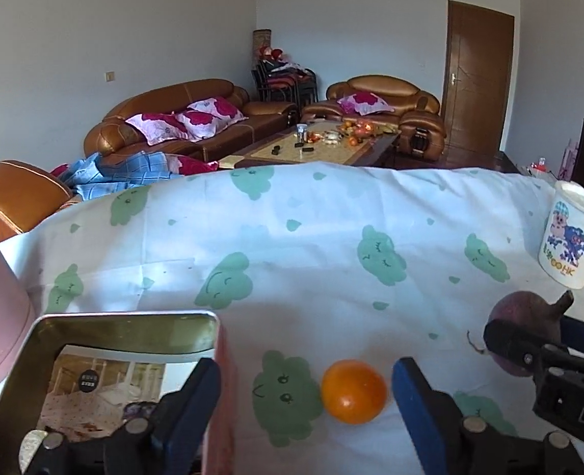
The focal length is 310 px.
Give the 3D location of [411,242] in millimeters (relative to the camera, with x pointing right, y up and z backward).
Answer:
(121, -2, -302)

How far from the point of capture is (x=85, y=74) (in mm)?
1878

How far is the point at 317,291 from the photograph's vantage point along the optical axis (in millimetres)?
253

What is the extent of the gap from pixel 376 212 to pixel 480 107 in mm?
4176

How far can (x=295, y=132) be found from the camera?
6.788 ft

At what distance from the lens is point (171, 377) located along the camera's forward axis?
18.1 centimetres

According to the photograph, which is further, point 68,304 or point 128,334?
point 68,304

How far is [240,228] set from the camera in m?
0.296

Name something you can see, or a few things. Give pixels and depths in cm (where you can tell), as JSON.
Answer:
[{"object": "printed mug", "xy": [580, 240]}, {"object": "open tin box", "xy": [60, 332], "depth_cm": 17.9}, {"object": "orange fruit", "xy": [354, 392], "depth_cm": 14.5}]

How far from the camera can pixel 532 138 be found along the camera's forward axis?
8.299 ft

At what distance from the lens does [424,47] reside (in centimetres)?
318.5

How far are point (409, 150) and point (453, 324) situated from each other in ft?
9.928

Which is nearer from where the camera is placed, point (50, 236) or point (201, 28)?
point (50, 236)

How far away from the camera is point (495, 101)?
316.8cm

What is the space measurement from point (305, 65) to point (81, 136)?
300.1 centimetres

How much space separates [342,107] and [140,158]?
2445mm

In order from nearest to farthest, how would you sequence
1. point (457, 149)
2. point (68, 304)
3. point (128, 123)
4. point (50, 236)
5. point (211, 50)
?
point (68, 304), point (50, 236), point (128, 123), point (211, 50), point (457, 149)

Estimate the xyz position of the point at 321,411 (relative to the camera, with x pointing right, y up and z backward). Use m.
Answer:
(0.017, -0.102, -0.163)
